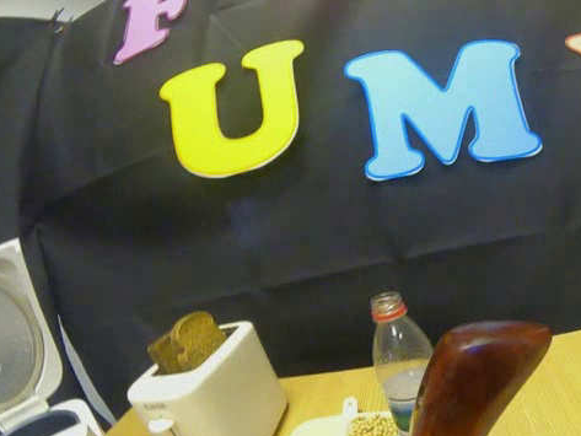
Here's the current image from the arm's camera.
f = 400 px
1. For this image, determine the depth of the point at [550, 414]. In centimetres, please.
33.9cm
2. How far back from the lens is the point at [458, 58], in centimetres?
71.1cm
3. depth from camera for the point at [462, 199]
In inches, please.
28.1in
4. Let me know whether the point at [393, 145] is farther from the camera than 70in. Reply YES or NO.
NO
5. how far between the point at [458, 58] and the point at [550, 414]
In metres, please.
0.756m
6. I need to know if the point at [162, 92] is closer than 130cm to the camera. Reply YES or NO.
YES
